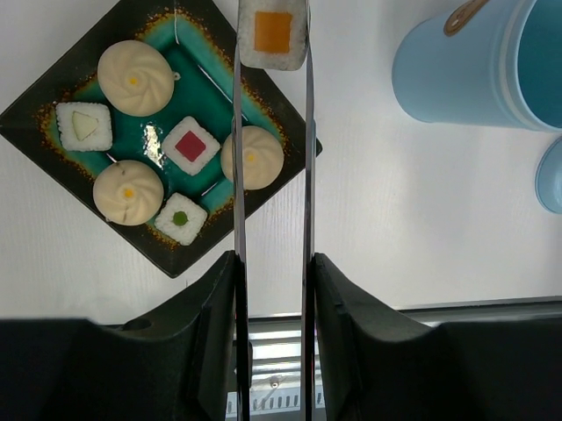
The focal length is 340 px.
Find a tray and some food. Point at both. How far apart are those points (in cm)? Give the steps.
Tray: pixel (188, 31), depth ≈ 29.2 cm
Food: pixel (135, 76), depth ≈ 26.8 cm
Difference across the image ≈ 6.0 cm
Depth difference = 29.2 − 26.8 = 2.4 cm
Total distance = √(difference across the image² + depth difference²) = √(6.0² + 2.4²) = 6.5 cm
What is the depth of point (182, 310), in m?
0.081
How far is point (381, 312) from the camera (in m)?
0.080
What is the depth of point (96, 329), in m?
0.039
